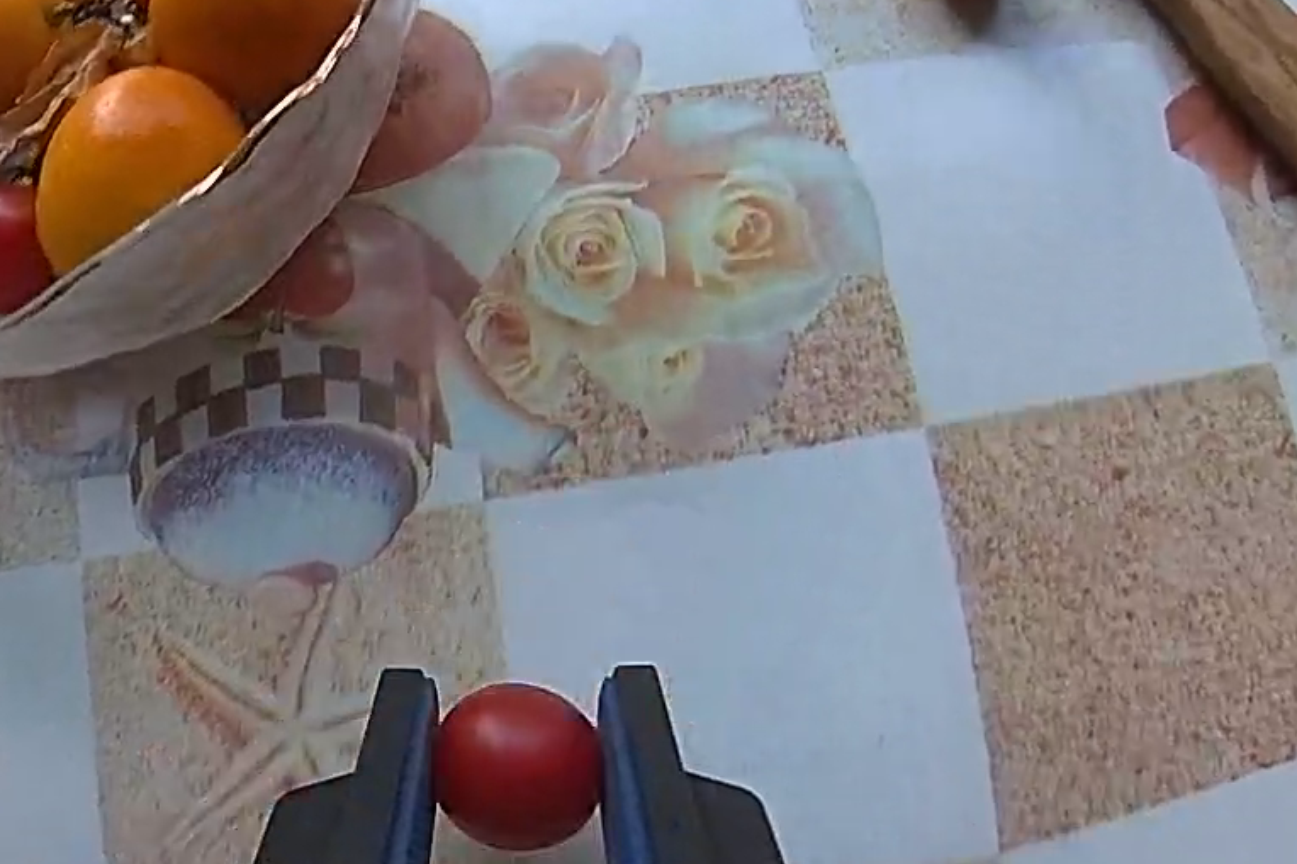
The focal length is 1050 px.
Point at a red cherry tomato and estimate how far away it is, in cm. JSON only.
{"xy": [513, 749], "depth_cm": 11.4}
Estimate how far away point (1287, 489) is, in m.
0.135
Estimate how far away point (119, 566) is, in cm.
15.7
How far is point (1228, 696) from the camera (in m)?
0.129
